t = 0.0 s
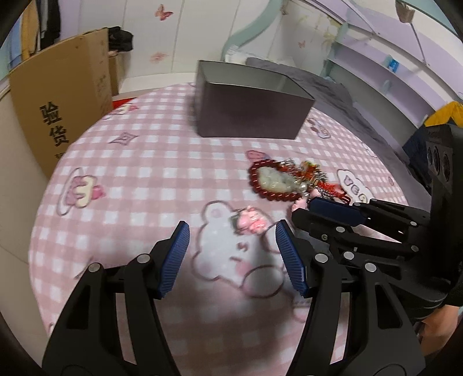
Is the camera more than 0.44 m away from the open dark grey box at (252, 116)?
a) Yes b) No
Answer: b) No
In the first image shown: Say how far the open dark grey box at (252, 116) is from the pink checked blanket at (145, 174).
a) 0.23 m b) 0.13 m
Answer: b) 0.13 m
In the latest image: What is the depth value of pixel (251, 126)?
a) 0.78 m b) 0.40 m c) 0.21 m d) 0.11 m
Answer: c) 0.21 m
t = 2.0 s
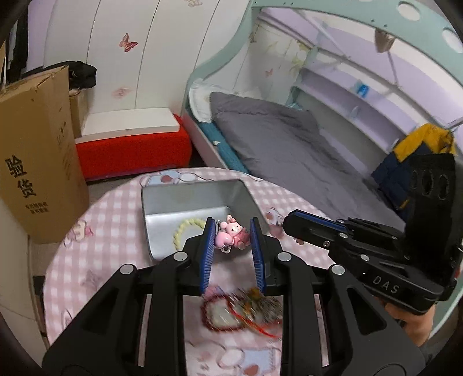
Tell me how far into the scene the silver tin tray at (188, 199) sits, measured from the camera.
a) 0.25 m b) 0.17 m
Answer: a) 0.25 m
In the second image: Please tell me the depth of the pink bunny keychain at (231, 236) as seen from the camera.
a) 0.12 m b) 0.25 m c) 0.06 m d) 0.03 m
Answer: a) 0.12 m
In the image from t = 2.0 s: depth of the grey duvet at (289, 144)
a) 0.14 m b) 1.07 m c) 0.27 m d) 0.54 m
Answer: b) 1.07 m
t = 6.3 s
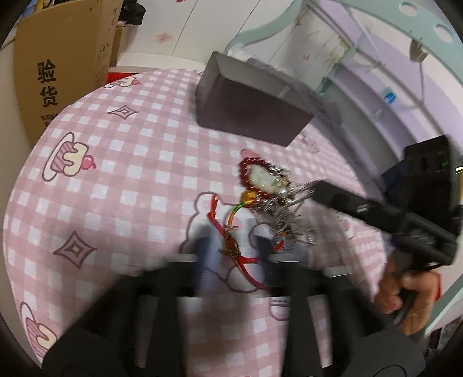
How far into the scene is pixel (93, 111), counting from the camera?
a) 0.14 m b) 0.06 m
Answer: a) 0.14 m
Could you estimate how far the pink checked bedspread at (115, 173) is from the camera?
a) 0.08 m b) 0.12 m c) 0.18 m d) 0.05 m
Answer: b) 0.12 m
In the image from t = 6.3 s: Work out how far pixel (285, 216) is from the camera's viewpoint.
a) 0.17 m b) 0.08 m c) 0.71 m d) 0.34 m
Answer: a) 0.17 m
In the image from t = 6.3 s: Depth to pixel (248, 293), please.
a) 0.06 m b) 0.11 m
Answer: b) 0.11 m
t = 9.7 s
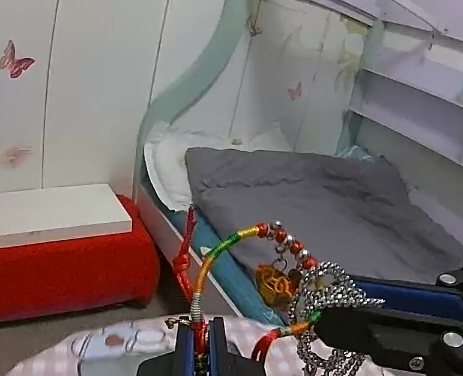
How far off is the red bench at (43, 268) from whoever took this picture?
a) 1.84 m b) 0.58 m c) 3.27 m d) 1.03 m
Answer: d) 1.03 m
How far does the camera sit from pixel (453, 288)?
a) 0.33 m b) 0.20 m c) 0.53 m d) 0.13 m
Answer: d) 0.13 m
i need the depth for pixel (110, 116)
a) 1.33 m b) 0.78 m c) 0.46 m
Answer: a) 1.33 m
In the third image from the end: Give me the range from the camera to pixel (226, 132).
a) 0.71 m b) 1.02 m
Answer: b) 1.02 m
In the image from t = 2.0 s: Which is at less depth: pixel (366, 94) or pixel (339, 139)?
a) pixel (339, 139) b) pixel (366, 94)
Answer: b) pixel (366, 94)
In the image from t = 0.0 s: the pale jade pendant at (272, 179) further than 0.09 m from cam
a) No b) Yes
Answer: b) Yes
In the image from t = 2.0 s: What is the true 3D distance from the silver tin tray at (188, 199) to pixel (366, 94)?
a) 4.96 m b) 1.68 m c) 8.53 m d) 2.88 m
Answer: b) 1.68 m
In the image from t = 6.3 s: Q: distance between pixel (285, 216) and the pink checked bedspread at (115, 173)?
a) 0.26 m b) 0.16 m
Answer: b) 0.16 m
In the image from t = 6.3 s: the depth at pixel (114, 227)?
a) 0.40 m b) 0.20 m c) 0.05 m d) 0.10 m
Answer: d) 0.10 m
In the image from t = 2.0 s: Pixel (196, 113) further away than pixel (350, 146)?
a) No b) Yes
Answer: a) No
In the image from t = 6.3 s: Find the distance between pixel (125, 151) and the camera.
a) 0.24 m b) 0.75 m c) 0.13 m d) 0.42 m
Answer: c) 0.13 m
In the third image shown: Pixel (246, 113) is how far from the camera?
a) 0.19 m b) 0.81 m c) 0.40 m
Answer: a) 0.19 m
